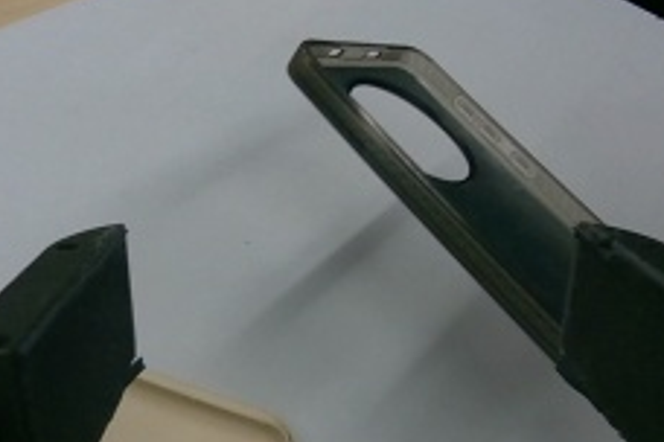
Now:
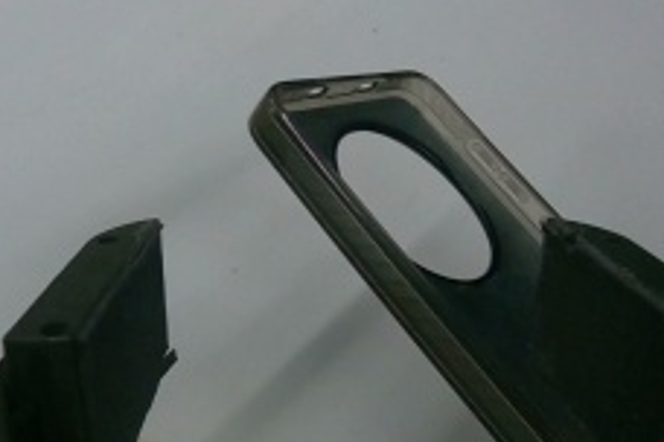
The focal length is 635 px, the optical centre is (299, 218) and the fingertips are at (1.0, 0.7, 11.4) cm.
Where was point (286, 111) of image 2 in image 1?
[318, 62]
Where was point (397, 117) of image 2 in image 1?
[398, 80]
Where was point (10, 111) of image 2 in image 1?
[46, 112]
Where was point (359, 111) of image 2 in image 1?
[368, 73]
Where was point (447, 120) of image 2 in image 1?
[437, 84]
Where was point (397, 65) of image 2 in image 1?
[397, 41]
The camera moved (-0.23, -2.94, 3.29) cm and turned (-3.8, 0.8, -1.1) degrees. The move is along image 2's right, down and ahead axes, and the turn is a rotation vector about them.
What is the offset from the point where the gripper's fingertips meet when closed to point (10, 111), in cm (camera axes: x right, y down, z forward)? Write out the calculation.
Match in image 1: (46, 112)
Lens distortion: small
Corrected for the turn = (46, 112) rotated by (3.8, -0.8, 1.1) degrees = (35, 62)
Disparity in y = 62 - 111 = -49 px
Pixels from centre = 62 - 218 = -156 px
Depth = (focal length * move down - pixels from centre * move ahead) / disparity = (635 * (-2.94) - (-156) * 3.29) / (-49) = (-1866.9 - (-513.24)) / (-49) = -1353.66 / (-49) = 27.6 cm
Right of the camera = (x - centre x) * depth / focal length = (10 - 299) * 27.6 / 635 = -12.6 cm
Down from the camera = (y - centre y) * depth / focal length = (111 - 218) * 27.6 / 635 = -4.7 cm
Offset = (right, down, depth) - fingertips = (-12.6, -4.7, 27.6) - (1.0, 0.7, 11.4) = (-13.6, -5.4, 16.2) cm
Would closing now pinch that exact spot? no
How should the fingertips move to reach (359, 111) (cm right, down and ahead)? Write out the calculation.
Match in image 1: (368, 73)
Lens distortion: small
Corrected for the turn = (368, 73) rotated by (3.8, -0.8, 1.1) degrees = (363, 29)
Disparity in y = 29 - 111 = -82 px
Pixels from centre = 29 - 218 = -189 px
Depth = (focal length * move down - pixels from centre * move ahead) / disparity = (635 * (-2.94) - (-189) * 3.29) / (-82) = (-1866.9 - (-621.81)) / (-82) = -1245.09 / (-82) = 15.2 cm
Right of the camera = (x - centre x) * depth / focal length = (359 - 299) * 15.2 / 635 = 1.4 cm
Down from the camera = (y - centre y) * depth / focal length = (111 - 218) * 15.2 / 635 = -2.6 cm
Offset = (right, down, depth) - fingertips = (1.4, -2.6, 15.2) - (1.0, 0.7, 11.4) = (0.4, -3.3, 3.8) cm
Would closing now pinch that exact spot? no
